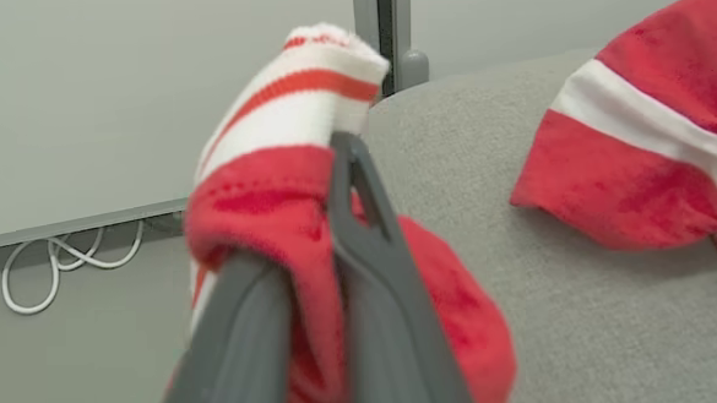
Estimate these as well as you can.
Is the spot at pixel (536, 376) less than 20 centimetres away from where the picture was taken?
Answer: No.
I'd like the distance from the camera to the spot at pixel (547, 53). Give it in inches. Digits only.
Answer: 33.0
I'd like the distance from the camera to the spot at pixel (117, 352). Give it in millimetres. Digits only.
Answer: 744
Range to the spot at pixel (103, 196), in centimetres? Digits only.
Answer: 80.7
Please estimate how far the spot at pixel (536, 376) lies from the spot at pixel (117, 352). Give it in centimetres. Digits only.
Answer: 61.3
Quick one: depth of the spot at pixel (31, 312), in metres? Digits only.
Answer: 0.798
